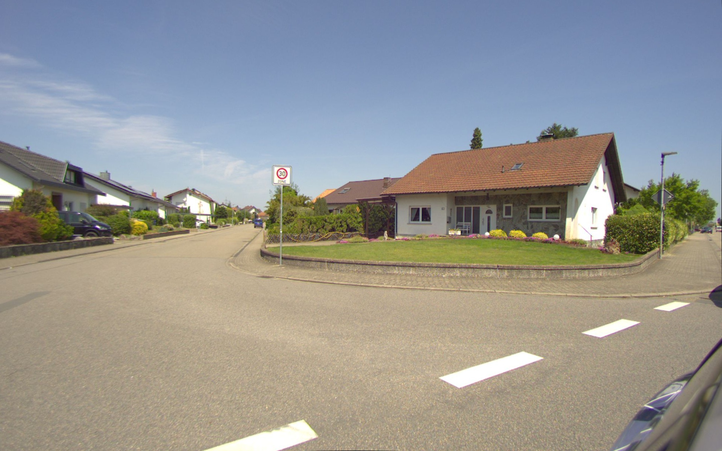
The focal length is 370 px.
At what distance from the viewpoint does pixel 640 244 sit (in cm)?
1969

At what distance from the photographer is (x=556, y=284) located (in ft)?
30.1

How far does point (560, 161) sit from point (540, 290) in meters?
18.5

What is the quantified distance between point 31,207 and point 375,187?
3553 cm

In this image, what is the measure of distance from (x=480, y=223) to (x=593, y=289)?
18334mm

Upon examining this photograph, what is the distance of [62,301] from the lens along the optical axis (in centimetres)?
679

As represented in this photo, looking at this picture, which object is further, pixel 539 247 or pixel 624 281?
pixel 539 247

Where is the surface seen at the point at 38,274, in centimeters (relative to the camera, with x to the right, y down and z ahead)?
(-881, 141, 1033)

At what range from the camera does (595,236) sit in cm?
2508

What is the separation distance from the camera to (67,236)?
21064 millimetres

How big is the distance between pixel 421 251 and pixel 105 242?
18240 millimetres

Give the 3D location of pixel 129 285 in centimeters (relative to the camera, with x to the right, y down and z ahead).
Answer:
(-523, 142, 861)

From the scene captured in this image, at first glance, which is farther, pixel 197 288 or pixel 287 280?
pixel 287 280

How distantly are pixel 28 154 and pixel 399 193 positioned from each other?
32.0 meters

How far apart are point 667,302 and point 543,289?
7.28 ft

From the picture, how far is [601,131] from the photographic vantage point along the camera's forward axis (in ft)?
86.5

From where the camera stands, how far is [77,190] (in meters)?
35.0

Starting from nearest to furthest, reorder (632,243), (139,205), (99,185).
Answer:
1. (632,243)
2. (99,185)
3. (139,205)

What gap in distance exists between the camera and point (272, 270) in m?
11.7

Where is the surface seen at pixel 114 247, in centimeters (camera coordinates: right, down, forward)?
(-1322, 140, 2038)

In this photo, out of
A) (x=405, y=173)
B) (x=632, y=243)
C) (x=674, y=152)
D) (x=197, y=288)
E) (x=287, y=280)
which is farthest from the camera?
(x=405, y=173)

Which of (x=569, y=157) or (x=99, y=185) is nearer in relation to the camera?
(x=569, y=157)

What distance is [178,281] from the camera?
9299mm
